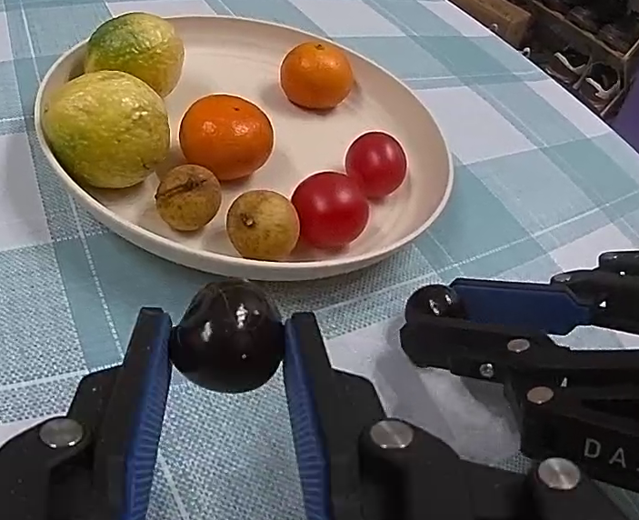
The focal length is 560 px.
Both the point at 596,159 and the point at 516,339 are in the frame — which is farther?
the point at 596,159

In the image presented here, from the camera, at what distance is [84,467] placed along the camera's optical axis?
7.6cm

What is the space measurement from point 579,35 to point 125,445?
212.6cm

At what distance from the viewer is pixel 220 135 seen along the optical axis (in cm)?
27.8

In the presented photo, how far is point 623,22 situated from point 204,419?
2.09m

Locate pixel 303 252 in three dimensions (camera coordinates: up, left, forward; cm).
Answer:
(0.4, 0.8, 27.6)

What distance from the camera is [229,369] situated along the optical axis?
129 millimetres

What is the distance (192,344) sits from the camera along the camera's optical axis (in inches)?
5.12

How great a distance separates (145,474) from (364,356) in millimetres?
177

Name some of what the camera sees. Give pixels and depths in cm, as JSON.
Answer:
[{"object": "cream plate", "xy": [427, 156], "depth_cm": 33.8}]

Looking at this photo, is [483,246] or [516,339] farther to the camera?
[483,246]

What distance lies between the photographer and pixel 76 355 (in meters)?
0.21

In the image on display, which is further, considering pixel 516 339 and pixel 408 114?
pixel 408 114

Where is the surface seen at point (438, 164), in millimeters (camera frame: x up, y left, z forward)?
(55, -72, 327)

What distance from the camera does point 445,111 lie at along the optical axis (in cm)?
43.7

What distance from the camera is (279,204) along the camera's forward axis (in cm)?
25.5

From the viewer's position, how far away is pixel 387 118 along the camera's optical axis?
1.220ft

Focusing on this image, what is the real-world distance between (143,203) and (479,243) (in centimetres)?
19.7
